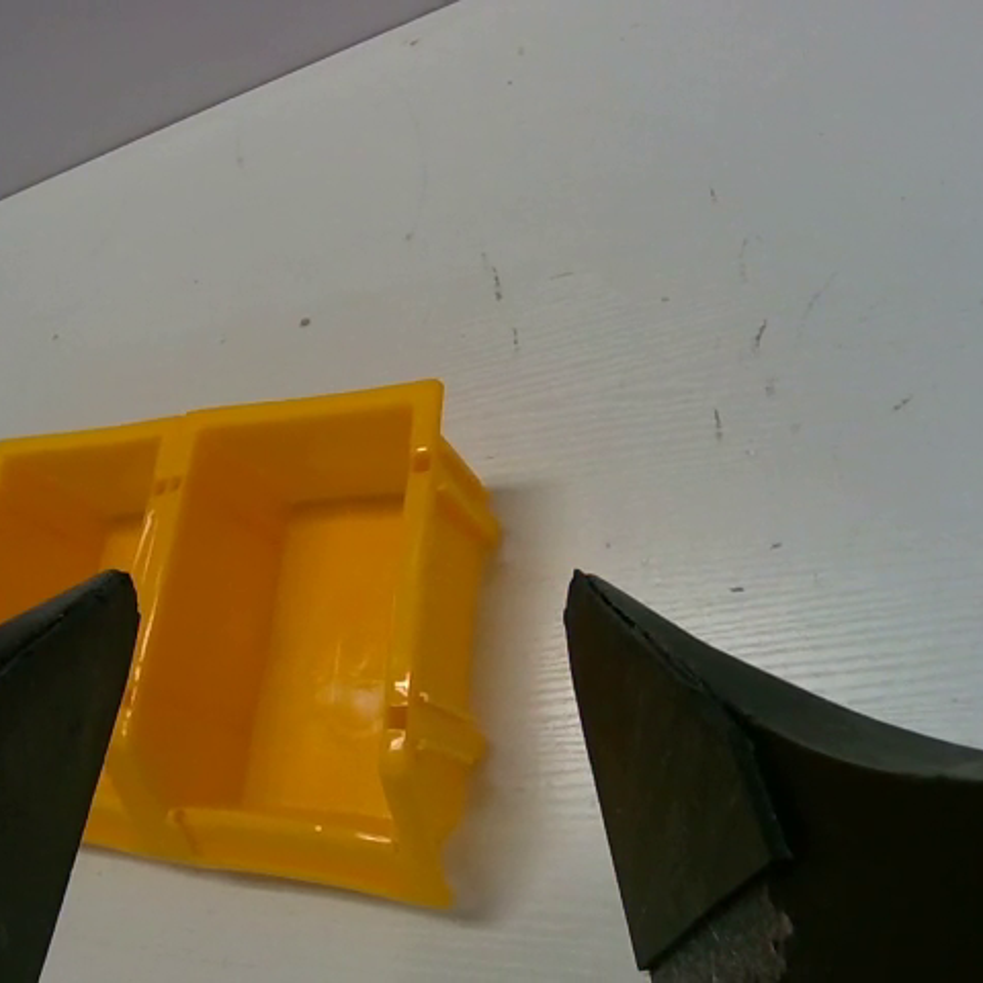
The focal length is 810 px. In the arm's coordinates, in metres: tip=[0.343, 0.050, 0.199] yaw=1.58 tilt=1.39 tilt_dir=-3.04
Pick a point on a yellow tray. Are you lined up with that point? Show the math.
Yellow tray: at (304, 541)
Going straight down, the gripper lands at: (584, 755)
Error right in the image: about -0.123 m
Error up in the image: about 0.107 m
Image right, in the arm's axes = (cos(yaw), sin(yaw)) = (cos(1.58), sin(1.58)) = (-0.009, 1.000)
Image up, in the arm's axes = (-sin(yaw), cos(yaw)) = (-1.000, -0.009)
Move = error right * image right + error up * image up = -0.123 * (-0.009, 1.000) + 0.107 * (-1.000, -0.009) = (-0.106, -0.124) m
Target = tip + move = (0.343, 0.050) + (-0.106, -0.124) = (0.237, -0.074) m
Distance to move = sqrt((-0.106)^2 + (-0.124)^2) = 0.163 m
Lined up (within 0.02 m)? 0.163 >= 0.02, so no
